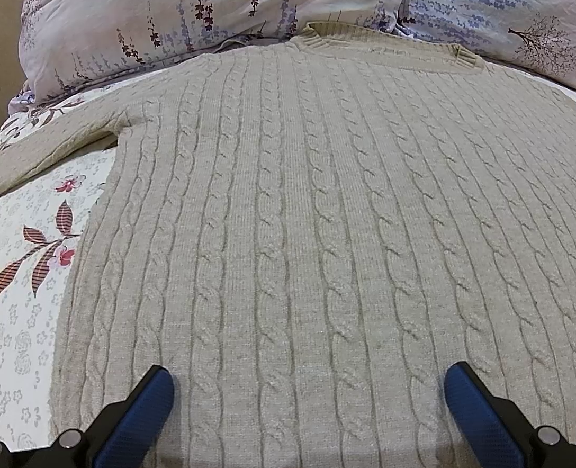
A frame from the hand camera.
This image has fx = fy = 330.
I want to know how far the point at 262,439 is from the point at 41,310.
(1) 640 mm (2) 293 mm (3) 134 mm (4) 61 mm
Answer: (3)
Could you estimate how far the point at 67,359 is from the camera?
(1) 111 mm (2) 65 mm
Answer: (1)
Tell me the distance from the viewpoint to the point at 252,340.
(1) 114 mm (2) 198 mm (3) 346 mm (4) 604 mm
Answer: (1)
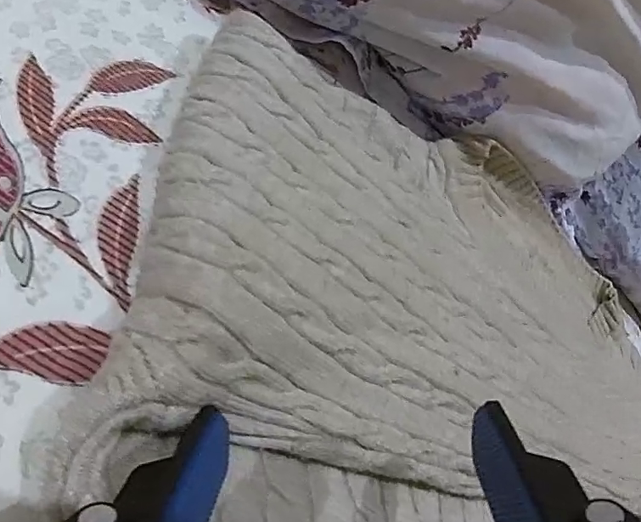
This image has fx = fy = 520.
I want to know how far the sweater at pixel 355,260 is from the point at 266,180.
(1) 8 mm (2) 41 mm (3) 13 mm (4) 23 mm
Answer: (2)
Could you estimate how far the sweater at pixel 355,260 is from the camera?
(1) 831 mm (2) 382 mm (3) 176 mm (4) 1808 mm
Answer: (3)
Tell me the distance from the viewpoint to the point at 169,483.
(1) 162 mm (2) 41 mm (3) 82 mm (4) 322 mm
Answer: (3)
